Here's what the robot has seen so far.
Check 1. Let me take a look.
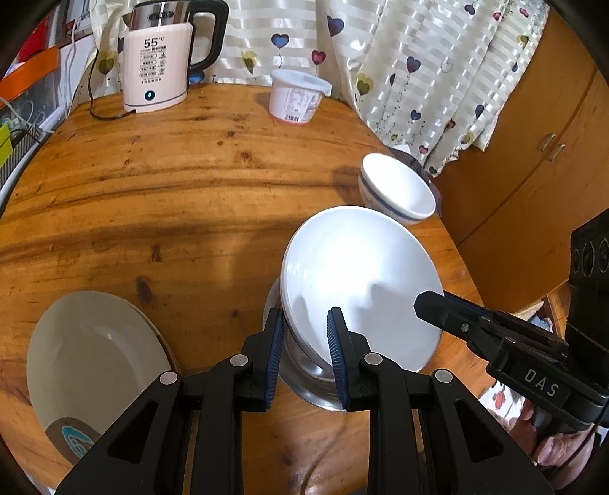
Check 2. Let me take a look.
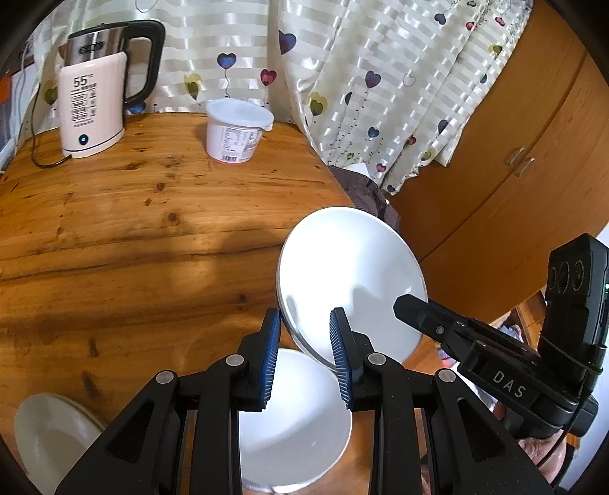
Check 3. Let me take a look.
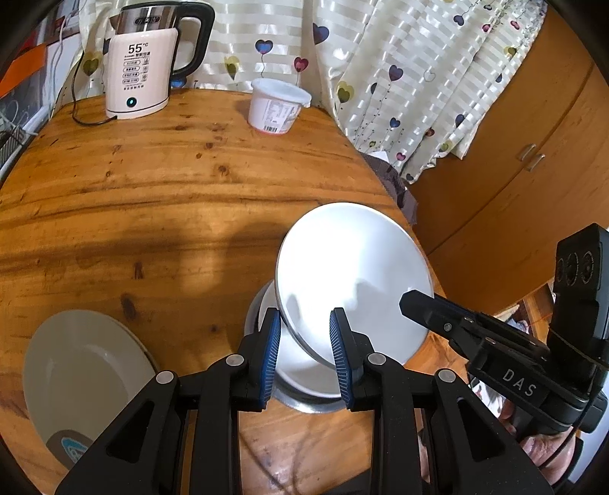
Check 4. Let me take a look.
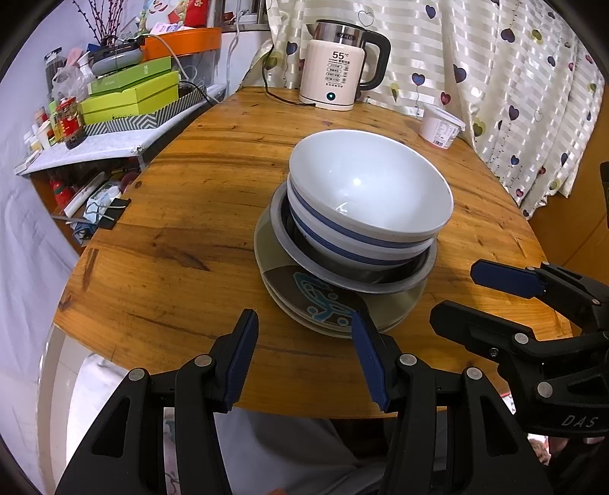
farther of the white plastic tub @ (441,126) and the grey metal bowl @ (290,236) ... The white plastic tub.
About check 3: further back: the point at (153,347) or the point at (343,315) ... The point at (153,347).
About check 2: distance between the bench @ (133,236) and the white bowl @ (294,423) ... 269 millimetres.
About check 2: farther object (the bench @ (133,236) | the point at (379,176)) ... The point at (379,176).
